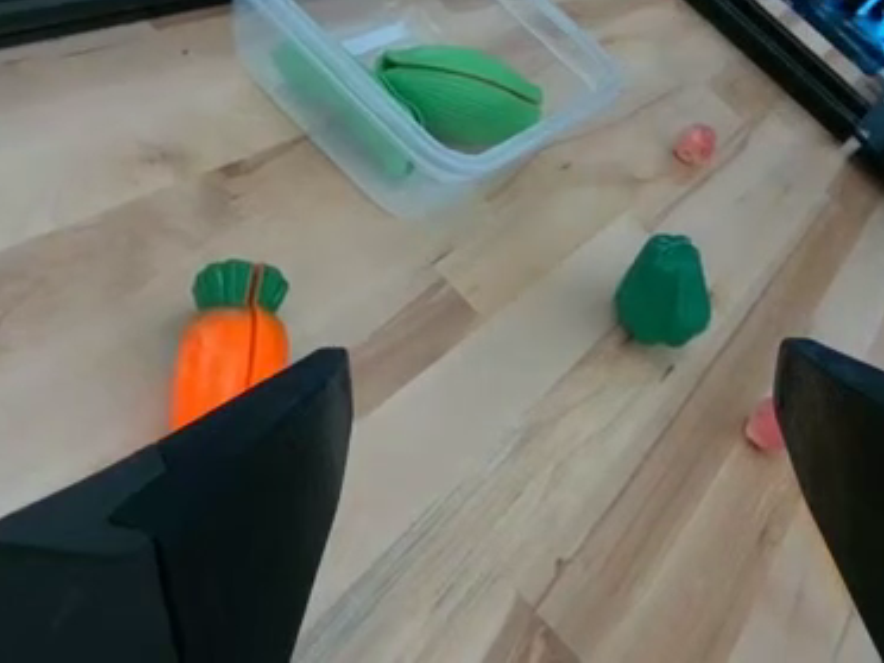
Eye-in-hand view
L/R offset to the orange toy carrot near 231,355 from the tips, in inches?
left: 3.8
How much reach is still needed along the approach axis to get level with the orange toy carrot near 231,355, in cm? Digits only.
13.5
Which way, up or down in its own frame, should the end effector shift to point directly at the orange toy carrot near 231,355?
down
